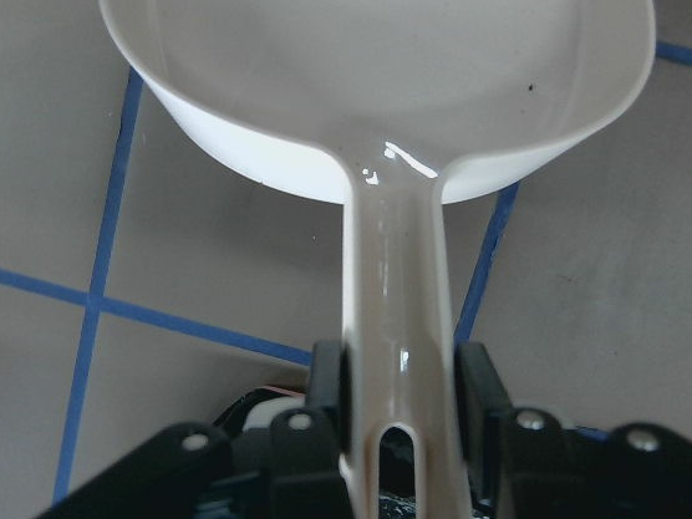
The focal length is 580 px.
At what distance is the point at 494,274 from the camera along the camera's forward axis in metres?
0.39

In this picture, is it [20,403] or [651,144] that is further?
[20,403]

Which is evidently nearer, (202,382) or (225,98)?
(225,98)

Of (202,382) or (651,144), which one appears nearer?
(651,144)

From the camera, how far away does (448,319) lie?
0.500ft

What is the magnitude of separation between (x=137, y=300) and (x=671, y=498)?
364 millimetres

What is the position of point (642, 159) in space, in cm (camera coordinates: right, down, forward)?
(19.0, -6.4, 36.7)

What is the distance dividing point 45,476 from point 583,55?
44.1cm

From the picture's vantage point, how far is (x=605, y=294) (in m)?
0.38

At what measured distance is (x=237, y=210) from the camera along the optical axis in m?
0.39

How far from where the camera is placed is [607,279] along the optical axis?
15.02 inches

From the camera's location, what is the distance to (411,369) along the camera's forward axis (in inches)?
5.96

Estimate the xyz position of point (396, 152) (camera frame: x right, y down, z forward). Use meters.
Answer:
(0.021, -0.044, 0.241)

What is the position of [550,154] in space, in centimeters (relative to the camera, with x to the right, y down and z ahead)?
(6.8, -3.5, 19.1)

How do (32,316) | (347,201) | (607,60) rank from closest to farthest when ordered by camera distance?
1. (347,201)
2. (607,60)
3. (32,316)

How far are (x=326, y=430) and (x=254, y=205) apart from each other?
0.29 metres

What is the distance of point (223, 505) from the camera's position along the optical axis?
103 millimetres

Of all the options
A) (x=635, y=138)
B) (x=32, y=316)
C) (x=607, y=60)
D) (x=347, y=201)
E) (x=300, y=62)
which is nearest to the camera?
(x=347, y=201)

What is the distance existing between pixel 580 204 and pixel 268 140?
0.27 m

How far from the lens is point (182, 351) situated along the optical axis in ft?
1.33

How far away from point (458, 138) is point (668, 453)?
166 millimetres

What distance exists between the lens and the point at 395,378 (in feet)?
0.50

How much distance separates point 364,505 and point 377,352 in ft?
0.12
